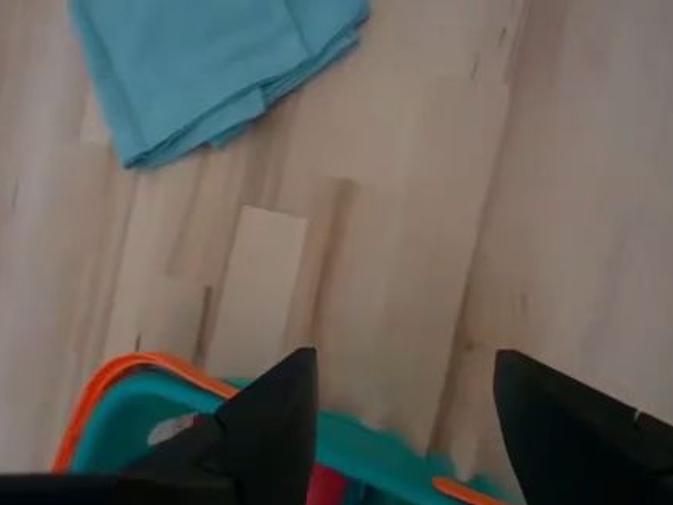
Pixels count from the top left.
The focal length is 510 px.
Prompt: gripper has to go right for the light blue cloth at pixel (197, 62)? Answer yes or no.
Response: no

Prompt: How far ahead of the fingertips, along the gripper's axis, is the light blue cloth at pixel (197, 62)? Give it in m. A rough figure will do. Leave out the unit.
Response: 0.22

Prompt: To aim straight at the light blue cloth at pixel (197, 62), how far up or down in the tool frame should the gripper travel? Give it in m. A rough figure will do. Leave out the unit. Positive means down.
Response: -0.08

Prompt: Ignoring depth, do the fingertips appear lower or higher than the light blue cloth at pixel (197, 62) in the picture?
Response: lower

